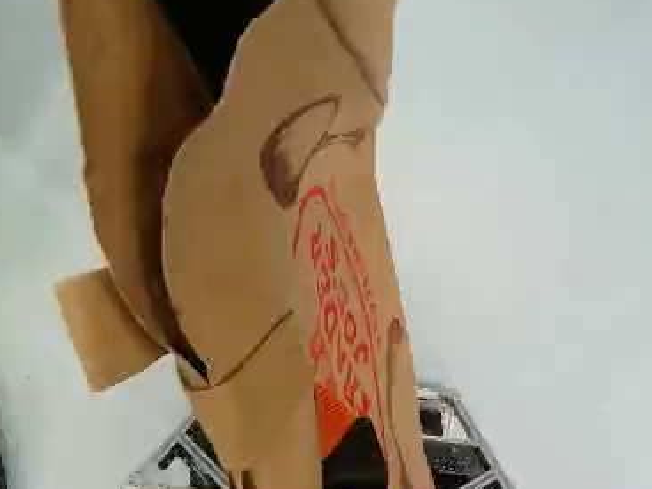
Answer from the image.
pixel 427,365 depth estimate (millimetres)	1012
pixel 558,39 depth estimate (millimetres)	964
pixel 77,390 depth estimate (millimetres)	1069
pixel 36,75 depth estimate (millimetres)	1047
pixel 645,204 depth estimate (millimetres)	963
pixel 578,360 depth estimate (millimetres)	988
